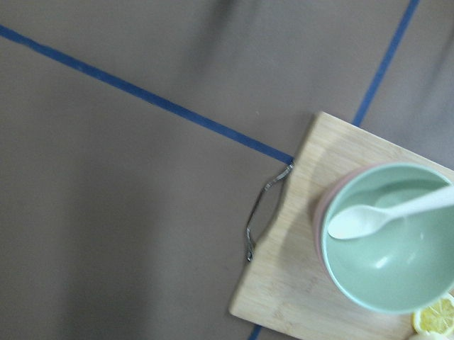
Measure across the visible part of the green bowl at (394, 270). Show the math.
Real size ≈ 13.1 cm
Opposite edges: (386, 163), (386, 312)
Size in the image = 312 - 163 = 149 px
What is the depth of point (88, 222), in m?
0.338
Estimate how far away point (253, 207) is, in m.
0.353
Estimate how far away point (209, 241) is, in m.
0.351
